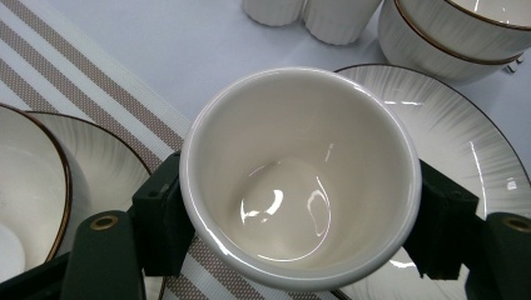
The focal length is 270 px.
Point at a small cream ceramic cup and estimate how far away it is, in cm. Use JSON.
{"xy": [301, 176], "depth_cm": 11.7}
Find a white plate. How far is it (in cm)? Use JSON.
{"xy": [461, 144], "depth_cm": 21.6}
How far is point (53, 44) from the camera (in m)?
0.226
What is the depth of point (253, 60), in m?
0.248
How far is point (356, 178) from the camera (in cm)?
9.6
